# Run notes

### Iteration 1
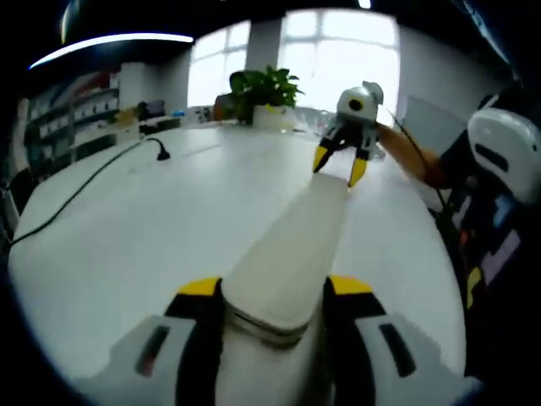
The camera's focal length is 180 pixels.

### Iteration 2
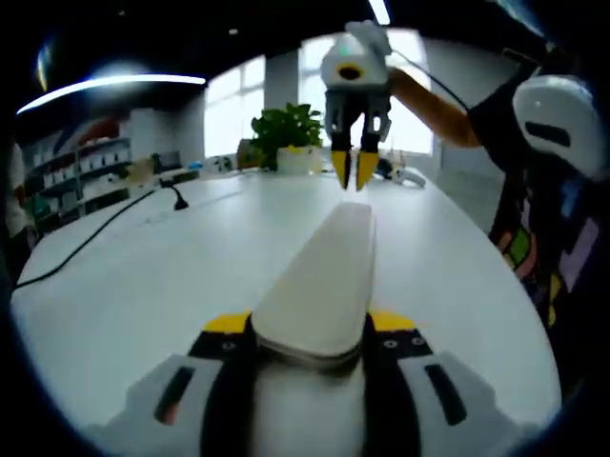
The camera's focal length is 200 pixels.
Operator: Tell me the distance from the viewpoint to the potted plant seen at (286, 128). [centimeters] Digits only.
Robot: 90.0
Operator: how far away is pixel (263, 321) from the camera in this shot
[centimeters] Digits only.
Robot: 9.0
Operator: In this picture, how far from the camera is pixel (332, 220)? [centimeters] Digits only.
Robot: 21.7
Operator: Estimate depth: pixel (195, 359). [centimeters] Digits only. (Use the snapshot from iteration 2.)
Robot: 5.6
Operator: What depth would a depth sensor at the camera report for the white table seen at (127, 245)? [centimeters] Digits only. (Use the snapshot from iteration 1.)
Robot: 13.3
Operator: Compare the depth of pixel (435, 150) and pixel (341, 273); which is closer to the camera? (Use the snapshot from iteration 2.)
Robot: pixel (341, 273)
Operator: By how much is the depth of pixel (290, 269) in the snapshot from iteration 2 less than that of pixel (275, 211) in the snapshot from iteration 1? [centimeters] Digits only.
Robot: 8.6
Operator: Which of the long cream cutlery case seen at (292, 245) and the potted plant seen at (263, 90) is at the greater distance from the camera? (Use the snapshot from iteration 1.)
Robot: potted plant
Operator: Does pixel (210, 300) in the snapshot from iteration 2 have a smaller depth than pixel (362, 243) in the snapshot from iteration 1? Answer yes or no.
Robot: Yes
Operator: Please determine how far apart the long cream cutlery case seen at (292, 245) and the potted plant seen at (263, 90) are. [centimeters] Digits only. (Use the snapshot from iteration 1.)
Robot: 94.1
